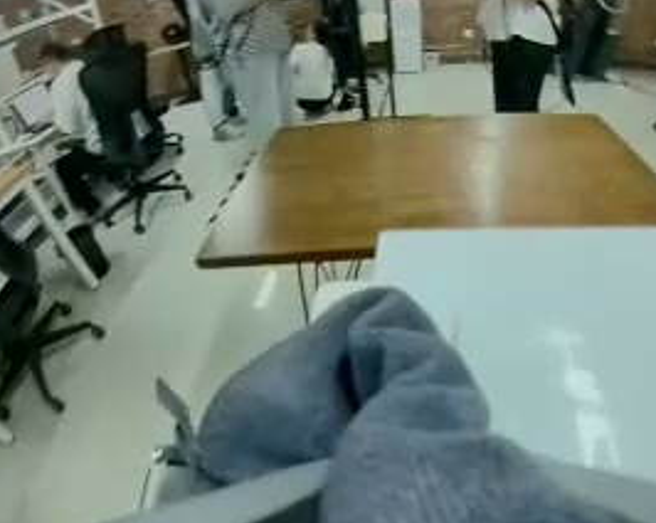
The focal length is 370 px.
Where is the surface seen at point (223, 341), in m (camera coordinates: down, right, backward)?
(0.325, -0.436, -1.536)

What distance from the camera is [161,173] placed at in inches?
114.74

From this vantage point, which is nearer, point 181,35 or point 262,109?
point 262,109

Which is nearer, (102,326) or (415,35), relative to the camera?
(102,326)

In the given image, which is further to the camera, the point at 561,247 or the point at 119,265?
the point at 119,265

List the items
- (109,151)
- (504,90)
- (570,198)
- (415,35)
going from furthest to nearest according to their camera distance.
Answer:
(415,35) > (109,151) > (504,90) > (570,198)

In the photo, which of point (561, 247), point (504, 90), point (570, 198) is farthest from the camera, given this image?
point (504, 90)

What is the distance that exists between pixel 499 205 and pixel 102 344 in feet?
5.874

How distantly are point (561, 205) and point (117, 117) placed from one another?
90.20 inches

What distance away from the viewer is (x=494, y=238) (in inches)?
7.07

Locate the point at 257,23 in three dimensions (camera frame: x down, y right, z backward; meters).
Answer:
(-1.220, -0.409, -1.782)

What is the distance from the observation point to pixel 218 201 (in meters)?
2.436

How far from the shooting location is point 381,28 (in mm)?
1383

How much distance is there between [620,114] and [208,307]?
131.32 inches

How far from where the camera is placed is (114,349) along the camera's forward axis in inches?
64.33

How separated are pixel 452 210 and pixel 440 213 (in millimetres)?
25

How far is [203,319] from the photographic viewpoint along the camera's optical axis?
5.435 feet

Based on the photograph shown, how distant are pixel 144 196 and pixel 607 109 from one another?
368.1cm

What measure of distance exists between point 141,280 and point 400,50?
3.505 metres

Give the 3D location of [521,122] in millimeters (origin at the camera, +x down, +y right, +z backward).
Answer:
(-400, 524, -904)

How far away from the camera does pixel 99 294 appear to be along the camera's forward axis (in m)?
1.956

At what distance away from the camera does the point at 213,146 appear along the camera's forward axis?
3.180 m

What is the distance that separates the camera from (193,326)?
1.639 meters
